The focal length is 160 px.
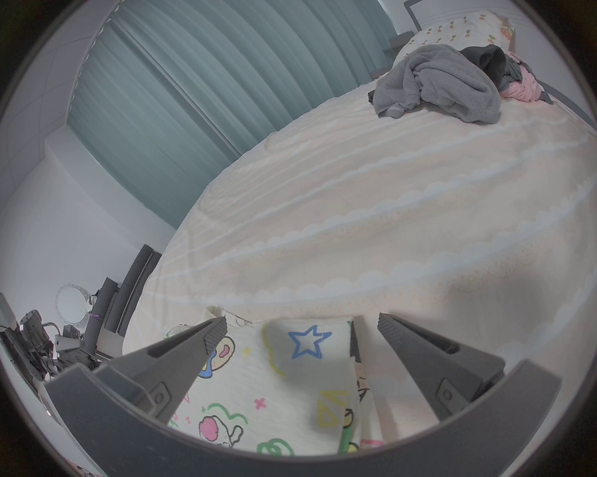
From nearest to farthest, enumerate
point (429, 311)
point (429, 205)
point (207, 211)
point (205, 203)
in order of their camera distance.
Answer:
point (429, 311), point (429, 205), point (207, 211), point (205, 203)

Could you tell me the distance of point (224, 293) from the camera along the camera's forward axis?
21.5 centimetres

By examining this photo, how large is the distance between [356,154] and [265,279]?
0.241 metres

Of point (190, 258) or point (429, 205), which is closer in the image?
point (429, 205)

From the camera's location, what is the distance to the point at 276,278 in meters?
0.178

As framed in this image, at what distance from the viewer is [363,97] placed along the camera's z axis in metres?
0.468

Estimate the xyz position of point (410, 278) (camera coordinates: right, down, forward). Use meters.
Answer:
(0.084, 0.030, 0.103)

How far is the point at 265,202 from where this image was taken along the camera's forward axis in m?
0.316

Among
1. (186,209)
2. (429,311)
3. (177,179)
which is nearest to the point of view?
(429,311)

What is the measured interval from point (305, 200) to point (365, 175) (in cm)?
9.1

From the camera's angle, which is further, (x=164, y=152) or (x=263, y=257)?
(x=164, y=152)

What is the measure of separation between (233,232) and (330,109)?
0.685 meters

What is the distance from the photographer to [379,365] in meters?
0.082

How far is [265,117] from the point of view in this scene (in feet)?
3.694

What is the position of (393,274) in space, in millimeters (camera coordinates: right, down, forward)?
(74, 28, 112)

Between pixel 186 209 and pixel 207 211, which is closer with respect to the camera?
pixel 207 211

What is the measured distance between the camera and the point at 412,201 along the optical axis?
13.7 cm

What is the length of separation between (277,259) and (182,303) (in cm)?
25.9

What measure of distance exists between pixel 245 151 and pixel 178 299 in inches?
56.34

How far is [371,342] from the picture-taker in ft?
0.308

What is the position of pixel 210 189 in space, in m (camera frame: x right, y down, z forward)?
(-0.608, -0.344, 1.006)

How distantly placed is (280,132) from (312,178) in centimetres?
81.9

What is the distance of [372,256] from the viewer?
0.131 m
